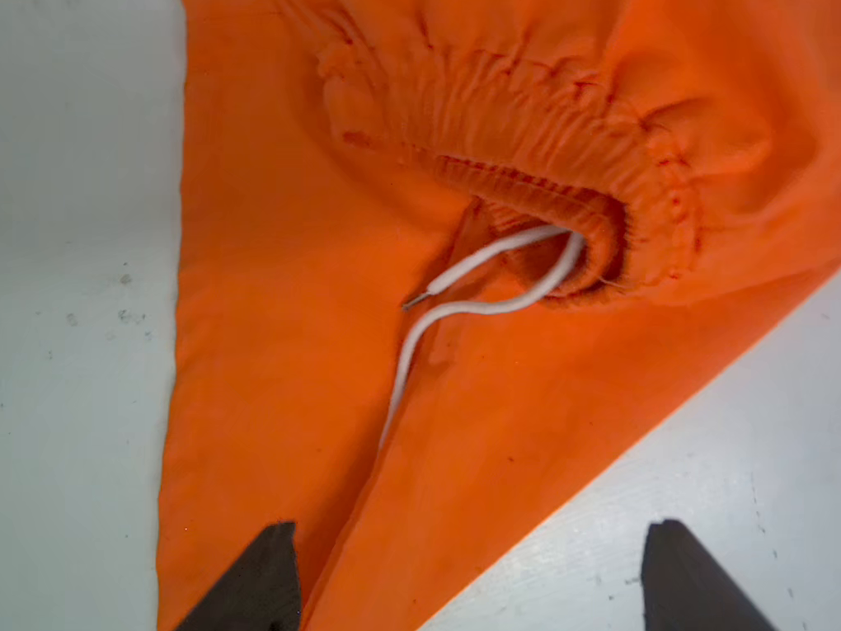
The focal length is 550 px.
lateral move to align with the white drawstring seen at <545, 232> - right by 28 millimeters
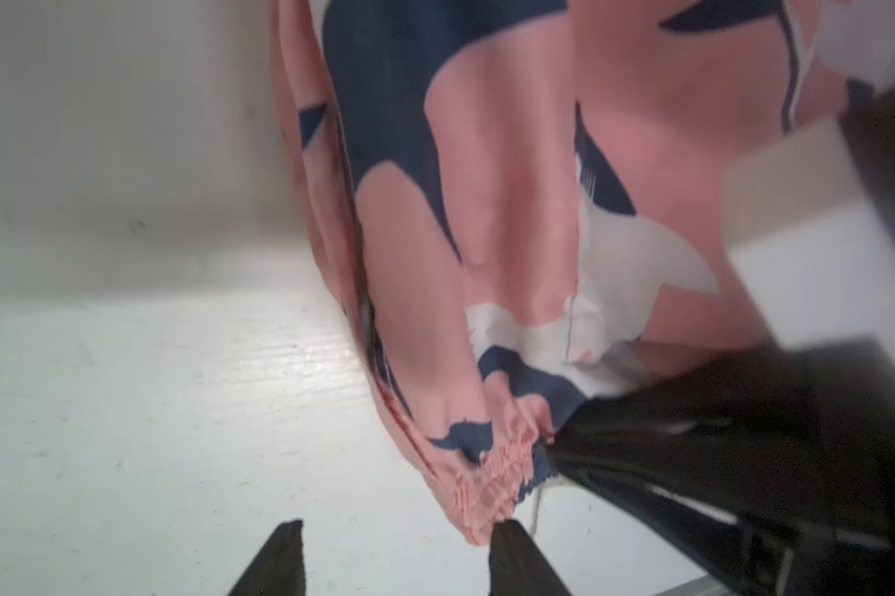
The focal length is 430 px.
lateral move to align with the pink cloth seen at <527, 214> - right by 33 millimeters
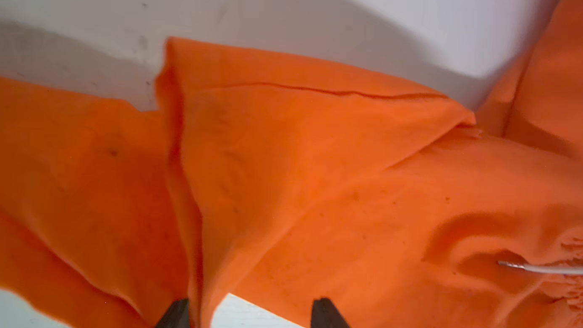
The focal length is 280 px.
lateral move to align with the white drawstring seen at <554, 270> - right by 201 millimeters
